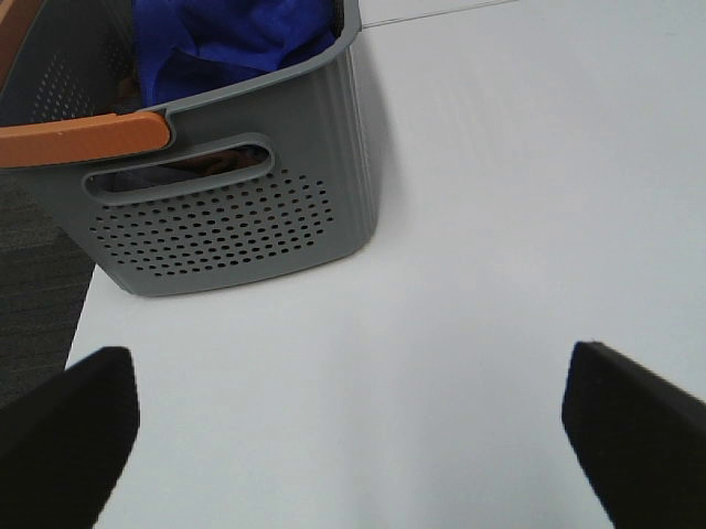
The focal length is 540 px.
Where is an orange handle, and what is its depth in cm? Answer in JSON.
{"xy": [78, 137], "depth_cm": 30.8}
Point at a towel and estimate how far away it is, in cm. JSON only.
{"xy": [220, 39], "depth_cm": 57.4}
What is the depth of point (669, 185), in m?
0.460
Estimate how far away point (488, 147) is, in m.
0.523
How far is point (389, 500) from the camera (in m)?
0.338
